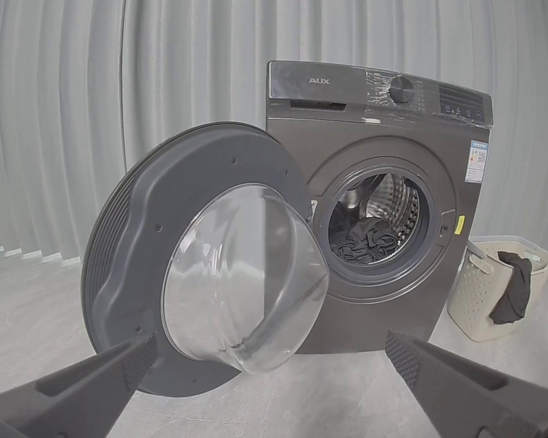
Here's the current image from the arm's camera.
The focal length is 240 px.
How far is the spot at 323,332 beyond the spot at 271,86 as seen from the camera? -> 24.4 centimetres
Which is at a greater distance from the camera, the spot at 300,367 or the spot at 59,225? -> The spot at 59,225
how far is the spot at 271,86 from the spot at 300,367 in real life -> 80.4 centimetres
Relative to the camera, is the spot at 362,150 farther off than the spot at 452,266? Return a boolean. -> False
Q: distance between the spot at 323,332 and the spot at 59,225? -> 146.7 centimetres
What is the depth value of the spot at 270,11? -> 83.1 centimetres
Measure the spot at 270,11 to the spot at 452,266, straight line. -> 117.7 centimetres
